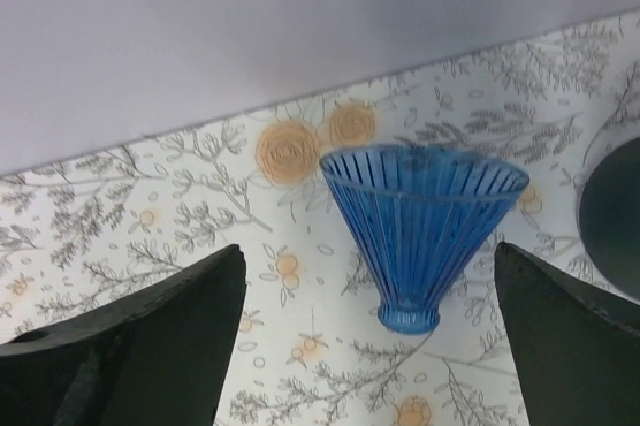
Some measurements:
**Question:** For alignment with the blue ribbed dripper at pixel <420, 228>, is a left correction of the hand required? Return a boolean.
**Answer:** false

